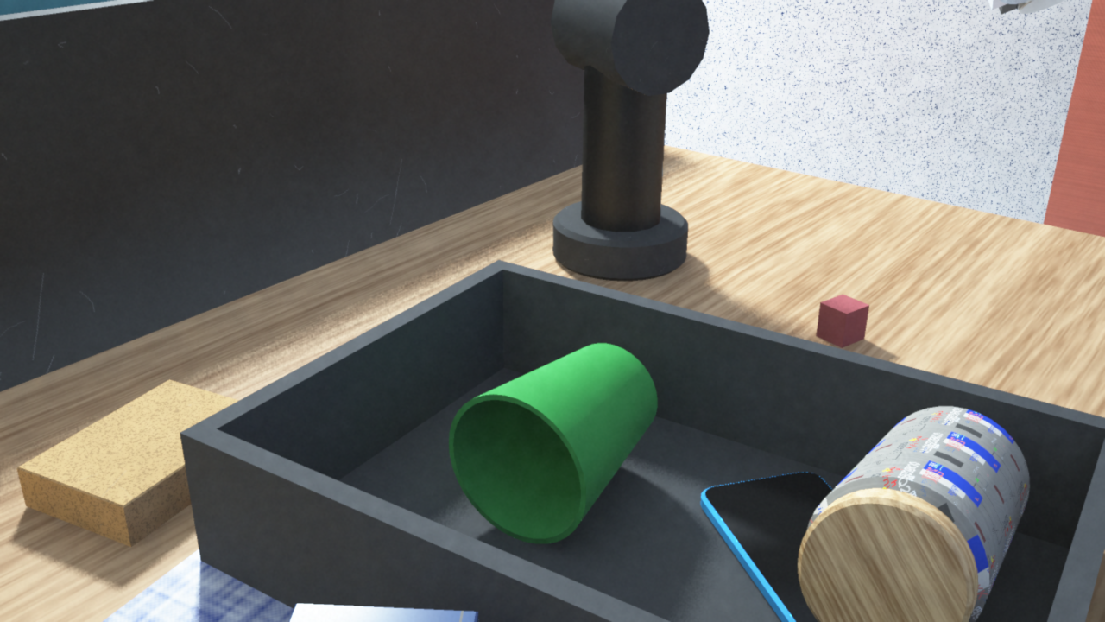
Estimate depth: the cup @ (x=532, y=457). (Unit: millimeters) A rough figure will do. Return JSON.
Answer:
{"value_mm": 582}
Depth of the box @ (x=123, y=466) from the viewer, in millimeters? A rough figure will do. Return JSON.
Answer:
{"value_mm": 560}
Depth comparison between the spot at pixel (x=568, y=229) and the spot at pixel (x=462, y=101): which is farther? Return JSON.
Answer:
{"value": "spot at pixel (x=462, y=101)"}
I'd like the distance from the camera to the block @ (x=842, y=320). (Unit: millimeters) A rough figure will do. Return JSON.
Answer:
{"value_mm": 744}
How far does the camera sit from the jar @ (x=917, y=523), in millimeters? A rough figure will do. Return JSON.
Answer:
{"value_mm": 400}
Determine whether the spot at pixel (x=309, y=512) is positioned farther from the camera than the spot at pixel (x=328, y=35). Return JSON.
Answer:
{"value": false}
